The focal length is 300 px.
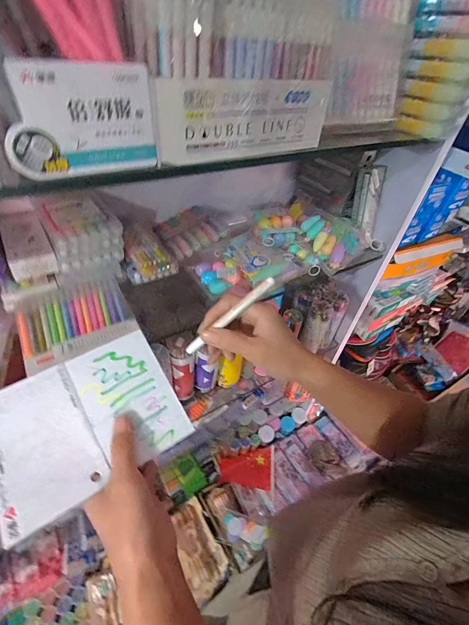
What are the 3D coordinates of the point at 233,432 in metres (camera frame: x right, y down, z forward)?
(-0.005, 0.445, 1.102)

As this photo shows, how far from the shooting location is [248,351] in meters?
0.29

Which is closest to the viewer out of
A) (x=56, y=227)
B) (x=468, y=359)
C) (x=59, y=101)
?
(x=59, y=101)

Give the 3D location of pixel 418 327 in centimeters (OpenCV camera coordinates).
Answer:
(88.5, 7.2, 143.3)

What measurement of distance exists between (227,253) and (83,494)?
1.324ft

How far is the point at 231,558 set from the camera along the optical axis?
0.96 m

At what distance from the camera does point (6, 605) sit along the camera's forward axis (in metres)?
0.79

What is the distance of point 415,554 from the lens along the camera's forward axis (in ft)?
0.60

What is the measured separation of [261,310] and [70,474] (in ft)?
0.74

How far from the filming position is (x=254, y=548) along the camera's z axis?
941 millimetres

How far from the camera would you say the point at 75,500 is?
24.6 cm

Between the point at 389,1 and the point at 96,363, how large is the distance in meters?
0.59

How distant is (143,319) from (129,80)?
438 millimetres

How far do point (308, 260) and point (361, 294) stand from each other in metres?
0.28

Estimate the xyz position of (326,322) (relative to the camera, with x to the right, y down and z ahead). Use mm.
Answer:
(228, 25, 740)

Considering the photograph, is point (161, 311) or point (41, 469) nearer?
point (41, 469)

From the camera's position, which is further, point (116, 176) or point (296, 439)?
point (296, 439)

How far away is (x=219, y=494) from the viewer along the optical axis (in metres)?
1.05

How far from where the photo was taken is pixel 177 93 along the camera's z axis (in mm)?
264

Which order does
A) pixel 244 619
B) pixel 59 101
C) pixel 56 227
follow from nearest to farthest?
pixel 59 101
pixel 244 619
pixel 56 227

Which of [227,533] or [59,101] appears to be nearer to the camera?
[59,101]

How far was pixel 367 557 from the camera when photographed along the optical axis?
19.8 cm

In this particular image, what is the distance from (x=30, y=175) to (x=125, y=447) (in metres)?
0.24
